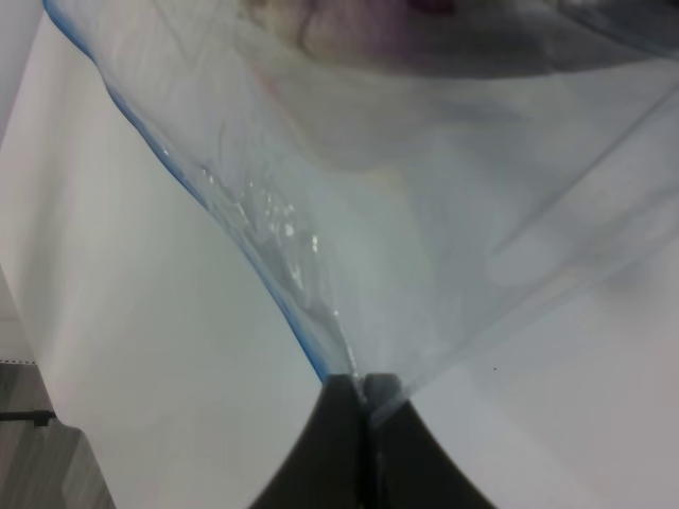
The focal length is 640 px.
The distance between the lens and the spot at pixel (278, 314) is twenty-nine centimetres.
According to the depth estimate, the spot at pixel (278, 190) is thirty centimetres from the camera.
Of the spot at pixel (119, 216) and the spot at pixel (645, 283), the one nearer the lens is the spot at pixel (645, 283).
